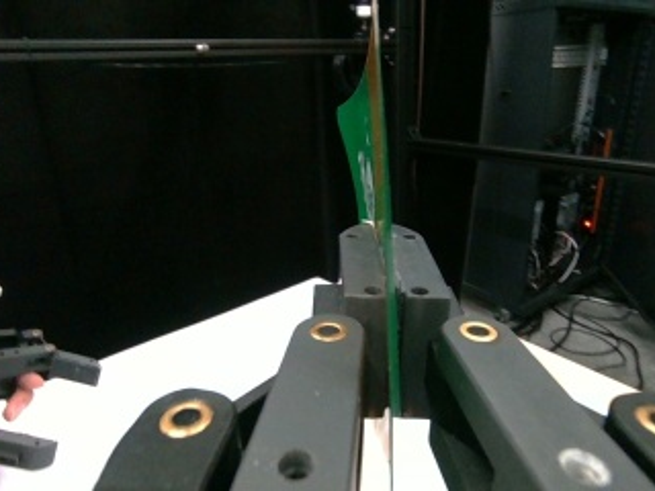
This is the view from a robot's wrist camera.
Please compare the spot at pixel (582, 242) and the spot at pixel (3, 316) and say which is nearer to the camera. That would be the spot at pixel (3, 316).
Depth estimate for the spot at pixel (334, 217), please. Around 154 centimetres.
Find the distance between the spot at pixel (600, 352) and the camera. I'd estimate 152 centimetres.
